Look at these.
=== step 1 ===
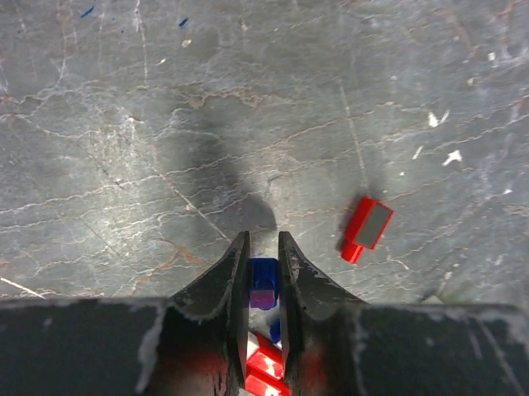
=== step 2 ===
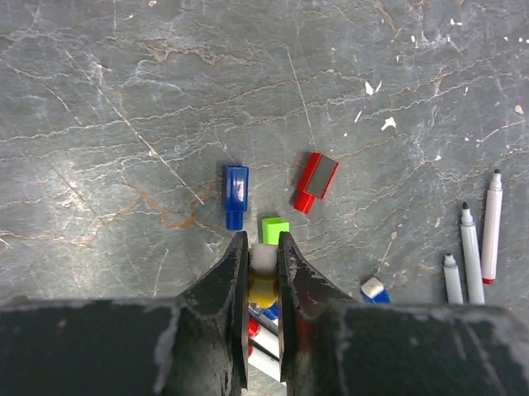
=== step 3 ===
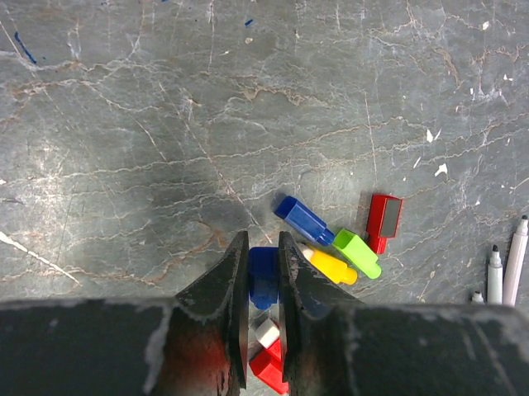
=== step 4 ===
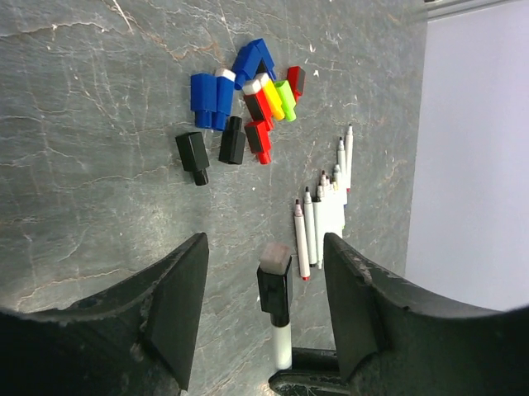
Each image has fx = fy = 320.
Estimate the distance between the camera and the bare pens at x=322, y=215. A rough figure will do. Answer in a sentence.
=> The bare pens at x=322, y=215 appear at a camera distance of 0.35 m.
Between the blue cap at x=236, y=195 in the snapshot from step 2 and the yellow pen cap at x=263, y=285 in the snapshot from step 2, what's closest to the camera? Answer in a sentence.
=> In the depth comparison of the blue cap at x=236, y=195 in the snapshot from step 2 and the yellow pen cap at x=263, y=285 in the snapshot from step 2, the closer one is the yellow pen cap.
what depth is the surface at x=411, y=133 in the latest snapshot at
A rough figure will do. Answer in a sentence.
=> Seen from the camera, the surface at x=411, y=133 in the latest snapshot lies at a depth of 0.70 m.
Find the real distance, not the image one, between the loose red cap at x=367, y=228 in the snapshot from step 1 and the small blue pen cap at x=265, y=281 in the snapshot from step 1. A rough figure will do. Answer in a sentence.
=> A straight line from the loose red cap at x=367, y=228 in the snapshot from step 1 to the small blue pen cap at x=265, y=281 in the snapshot from step 1 would be 0.06 m long.
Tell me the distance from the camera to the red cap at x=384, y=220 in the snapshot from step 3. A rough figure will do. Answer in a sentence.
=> The depth of the red cap at x=384, y=220 in the snapshot from step 3 is 0.18 m.
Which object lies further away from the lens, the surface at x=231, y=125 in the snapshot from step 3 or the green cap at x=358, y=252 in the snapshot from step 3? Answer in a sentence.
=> Between the surface at x=231, y=125 in the snapshot from step 3 and the green cap at x=358, y=252 in the snapshot from step 3, the more distant from the lens is the green cap at x=358, y=252 in the snapshot from step 3.
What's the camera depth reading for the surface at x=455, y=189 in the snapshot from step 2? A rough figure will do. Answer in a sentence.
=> The surface at x=455, y=189 in the snapshot from step 2 lies at roughly 0.22 m from the camera.
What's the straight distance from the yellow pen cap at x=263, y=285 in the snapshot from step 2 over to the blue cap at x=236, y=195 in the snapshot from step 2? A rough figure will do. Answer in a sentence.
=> The actual distance between the yellow pen cap at x=263, y=285 in the snapshot from step 2 and the blue cap at x=236, y=195 in the snapshot from step 2 is close to 0.05 m.
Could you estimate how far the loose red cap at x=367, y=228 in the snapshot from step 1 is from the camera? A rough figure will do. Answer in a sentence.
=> The estimated depth of the loose red cap at x=367, y=228 in the snapshot from step 1 from the camera is 0.16 m.
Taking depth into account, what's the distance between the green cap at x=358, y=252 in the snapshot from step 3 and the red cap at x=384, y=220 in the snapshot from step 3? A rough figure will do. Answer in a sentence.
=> The straight-line distance between the green cap at x=358, y=252 in the snapshot from step 3 and the red cap at x=384, y=220 in the snapshot from step 3 is 0.02 m.
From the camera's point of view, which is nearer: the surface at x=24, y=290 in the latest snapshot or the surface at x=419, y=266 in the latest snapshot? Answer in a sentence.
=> Measured from the camera, the closer of the surface at x=24, y=290 in the latest snapshot and the surface at x=419, y=266 in the latest snapshot is the surface at x=24, y=290 in the latest snapshot.
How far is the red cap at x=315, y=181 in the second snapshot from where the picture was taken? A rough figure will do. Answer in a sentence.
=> The red cap at x=315, y=181 in the second snapshot appears at a camera distance of 0.17 m.
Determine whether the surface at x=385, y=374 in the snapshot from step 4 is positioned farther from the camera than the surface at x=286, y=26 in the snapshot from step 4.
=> no
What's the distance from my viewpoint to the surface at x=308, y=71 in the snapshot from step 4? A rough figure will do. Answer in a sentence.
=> The surface at x=308, y=71 in the snapshot from step 4 lies at roughly 0.32 m from the camera.
